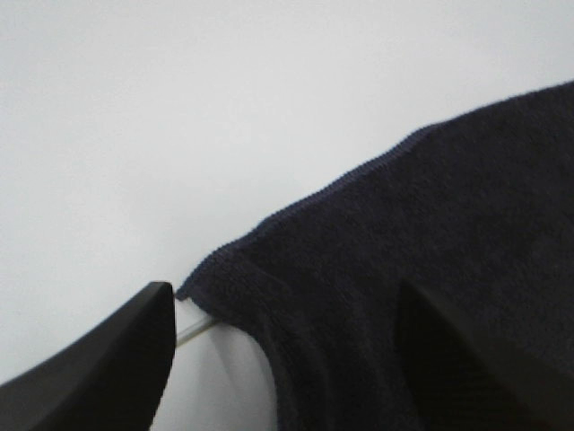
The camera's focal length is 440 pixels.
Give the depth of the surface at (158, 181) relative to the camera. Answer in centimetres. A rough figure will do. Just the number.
22
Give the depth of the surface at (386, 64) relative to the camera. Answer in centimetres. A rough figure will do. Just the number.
25
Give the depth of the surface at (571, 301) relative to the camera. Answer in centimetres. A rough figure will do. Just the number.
16
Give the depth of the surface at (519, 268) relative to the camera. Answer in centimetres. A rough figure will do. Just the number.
17
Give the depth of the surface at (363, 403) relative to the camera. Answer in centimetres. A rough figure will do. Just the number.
14
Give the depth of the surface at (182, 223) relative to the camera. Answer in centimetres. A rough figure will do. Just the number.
20
